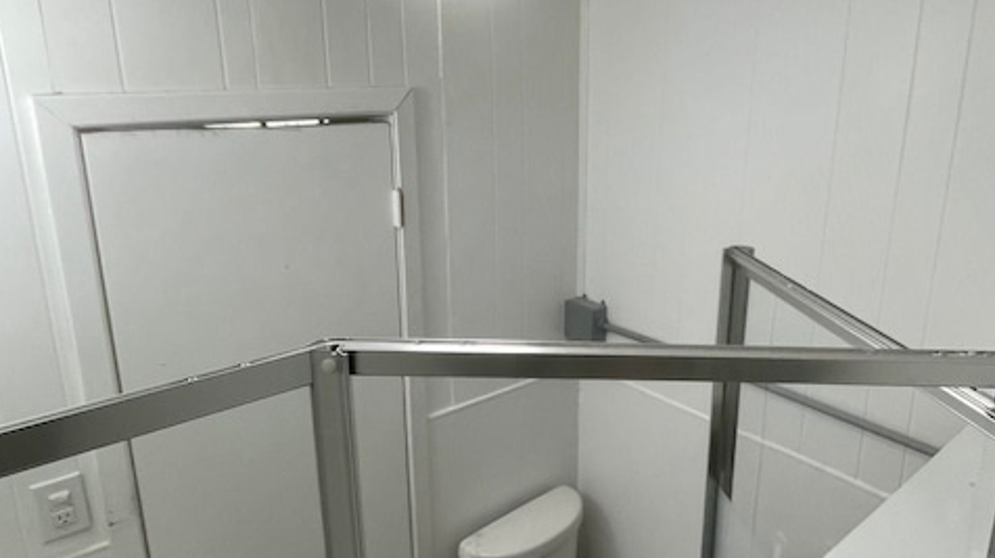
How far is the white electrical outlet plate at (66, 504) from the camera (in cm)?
129.7
